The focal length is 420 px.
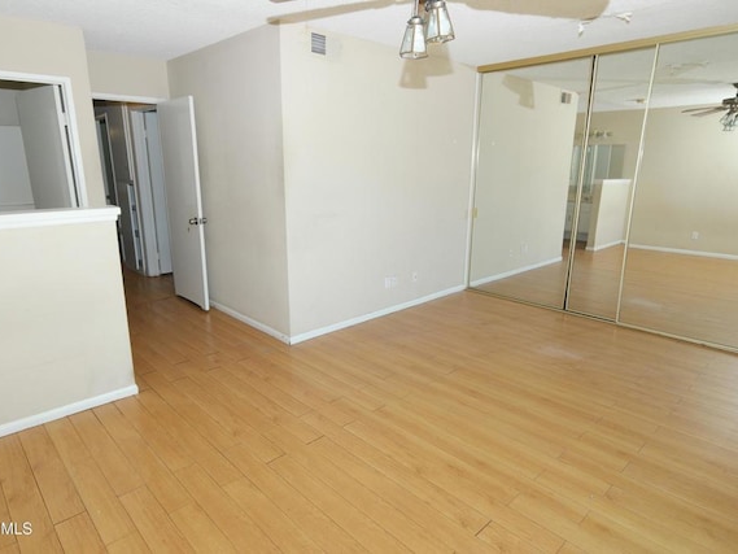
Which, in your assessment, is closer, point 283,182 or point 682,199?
point 283,182

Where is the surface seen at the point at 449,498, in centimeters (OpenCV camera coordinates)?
(39, 108, 206)

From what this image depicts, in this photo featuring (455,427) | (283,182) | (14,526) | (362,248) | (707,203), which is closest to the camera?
(14,526)

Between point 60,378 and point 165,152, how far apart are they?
293 centimetres

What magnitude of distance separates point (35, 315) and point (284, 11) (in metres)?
2.57

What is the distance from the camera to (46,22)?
3245mm

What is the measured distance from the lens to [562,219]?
5.78 meters

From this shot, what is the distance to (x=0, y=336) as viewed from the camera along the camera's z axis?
234 cm

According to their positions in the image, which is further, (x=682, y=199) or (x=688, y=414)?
(x=682, y=199)

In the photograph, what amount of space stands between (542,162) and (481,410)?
417 centimetres

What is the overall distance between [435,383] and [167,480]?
73.9 inches

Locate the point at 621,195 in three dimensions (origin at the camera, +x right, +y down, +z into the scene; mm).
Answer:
(3166, -1024, 5409)

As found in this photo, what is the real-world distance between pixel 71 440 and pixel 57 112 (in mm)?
2826

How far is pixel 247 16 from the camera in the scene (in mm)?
3054

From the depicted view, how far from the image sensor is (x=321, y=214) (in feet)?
12.3

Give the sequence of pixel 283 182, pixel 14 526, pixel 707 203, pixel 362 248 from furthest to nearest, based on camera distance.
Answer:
pixel 707 203 → pixel 362 248 → pixel 283 182 → pixel 14 526

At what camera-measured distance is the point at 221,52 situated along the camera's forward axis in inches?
149

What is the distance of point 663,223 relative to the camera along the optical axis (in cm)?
538

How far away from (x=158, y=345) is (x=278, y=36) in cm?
279

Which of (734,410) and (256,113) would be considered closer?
(734,410)

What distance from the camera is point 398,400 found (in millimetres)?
2945

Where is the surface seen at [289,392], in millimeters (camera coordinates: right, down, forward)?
(-570, 828, 3002)

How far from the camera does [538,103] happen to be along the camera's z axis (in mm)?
5541
